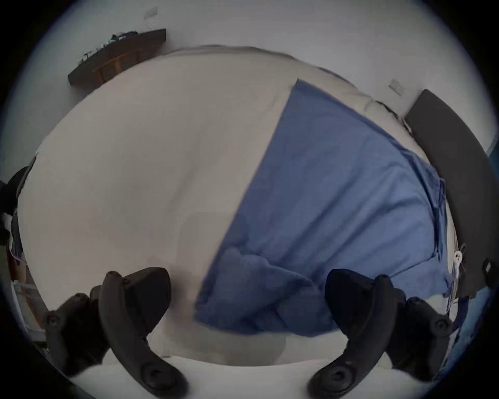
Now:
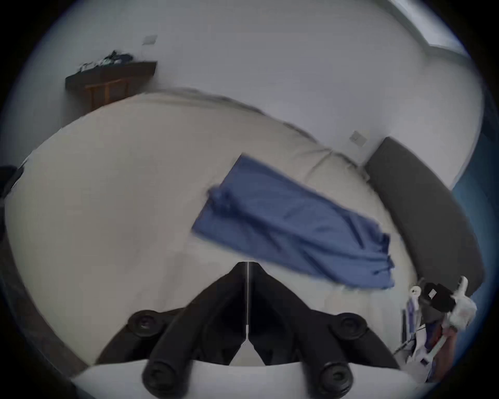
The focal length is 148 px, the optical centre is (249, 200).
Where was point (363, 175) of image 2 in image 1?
[405, 126]
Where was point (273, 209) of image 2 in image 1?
[350, 132]
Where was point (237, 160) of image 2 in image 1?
[295, 85]
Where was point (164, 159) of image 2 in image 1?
[211, 84]
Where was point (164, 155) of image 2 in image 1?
[208, 82]
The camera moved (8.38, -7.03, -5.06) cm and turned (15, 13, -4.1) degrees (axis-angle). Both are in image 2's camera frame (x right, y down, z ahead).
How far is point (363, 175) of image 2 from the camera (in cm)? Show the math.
Match in image 1: (405, 126)
Lens distortion: too large to triangulate
Estimated depth ≈ 111.2 cm
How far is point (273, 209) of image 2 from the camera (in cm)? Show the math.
Match in image 1: (350, 132)
Lens distortion: too large to triangulate
Estimated depth ≈ 32.7 cm
